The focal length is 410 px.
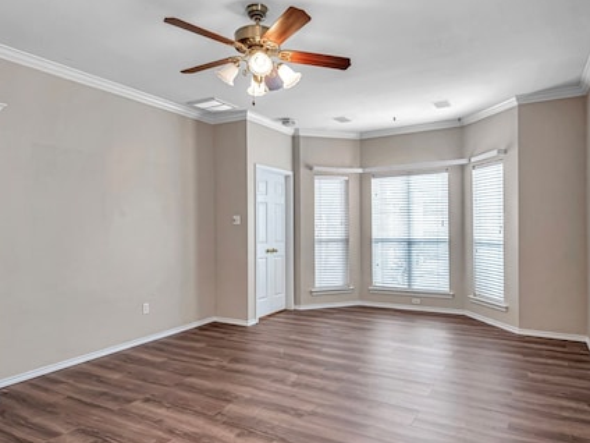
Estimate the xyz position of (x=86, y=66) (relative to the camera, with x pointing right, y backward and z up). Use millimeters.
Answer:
(-1956, -4027, 1473)

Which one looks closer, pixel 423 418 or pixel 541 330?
pixel 423 418

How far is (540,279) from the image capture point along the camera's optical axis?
4612mm

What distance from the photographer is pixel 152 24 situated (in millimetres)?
3158

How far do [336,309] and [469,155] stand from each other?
10.1 ft

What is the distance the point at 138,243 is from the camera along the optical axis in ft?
15.9

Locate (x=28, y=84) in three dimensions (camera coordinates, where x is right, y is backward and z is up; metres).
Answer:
(-2.37, -3.84, 1.23)

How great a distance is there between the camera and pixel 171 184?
17.3 ft

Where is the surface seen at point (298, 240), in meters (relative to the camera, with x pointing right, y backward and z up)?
(0.08, -6.45, -0.30)

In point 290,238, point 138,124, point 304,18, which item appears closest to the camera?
point 304,18

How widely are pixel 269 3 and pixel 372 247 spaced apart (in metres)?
4.54

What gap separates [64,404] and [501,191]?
16.9 feet

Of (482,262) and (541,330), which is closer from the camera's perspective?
(541,330)

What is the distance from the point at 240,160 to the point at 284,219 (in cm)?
132

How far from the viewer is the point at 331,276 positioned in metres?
6.64

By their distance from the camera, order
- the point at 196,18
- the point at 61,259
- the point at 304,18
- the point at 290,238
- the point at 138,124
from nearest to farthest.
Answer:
the point at 304,18
the point at 196,18
the point at 61,259
the point at 138,124
the point at 290,238

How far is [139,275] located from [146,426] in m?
2.26

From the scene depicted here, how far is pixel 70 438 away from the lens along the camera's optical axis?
9.11 ft

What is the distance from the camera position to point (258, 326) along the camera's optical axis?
5.51m

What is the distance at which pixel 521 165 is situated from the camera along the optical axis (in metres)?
4.72

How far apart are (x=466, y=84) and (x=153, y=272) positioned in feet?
13.7

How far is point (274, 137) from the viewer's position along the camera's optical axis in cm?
616

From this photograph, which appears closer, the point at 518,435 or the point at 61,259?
the point at 518,435
